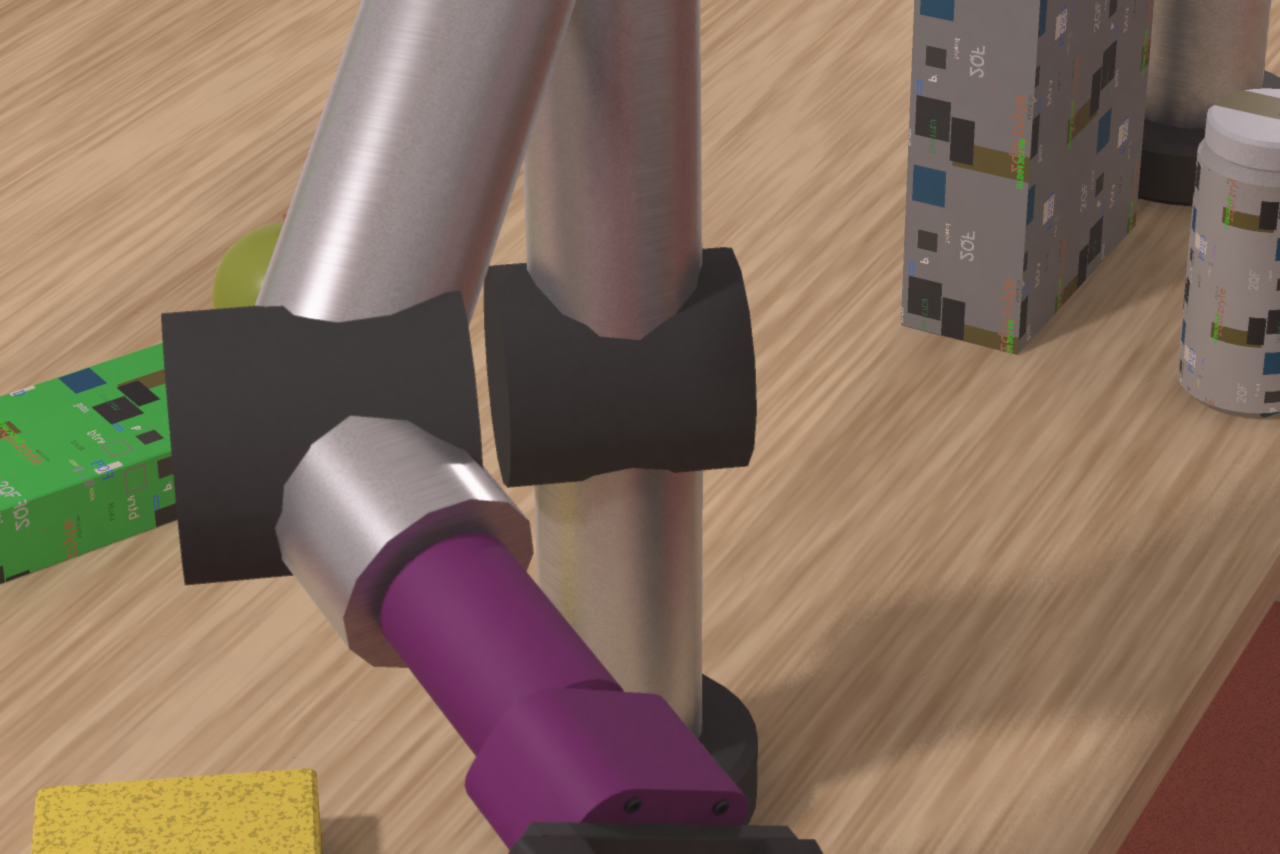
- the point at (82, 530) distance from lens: 1.39 m
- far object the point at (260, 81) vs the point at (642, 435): the point at (260, 81)
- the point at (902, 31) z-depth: 1.88 m
